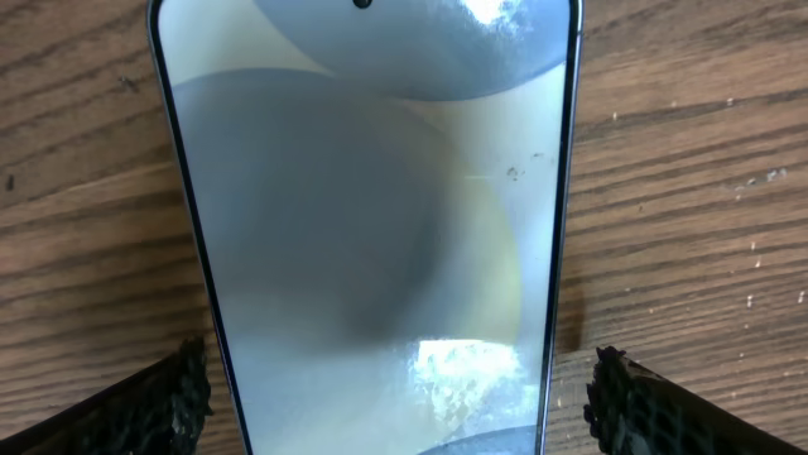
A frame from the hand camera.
Relative to the jaws and in their own frame, the phone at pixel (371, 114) is 5 mm to the left, 58 mm up and 7 mm forward.
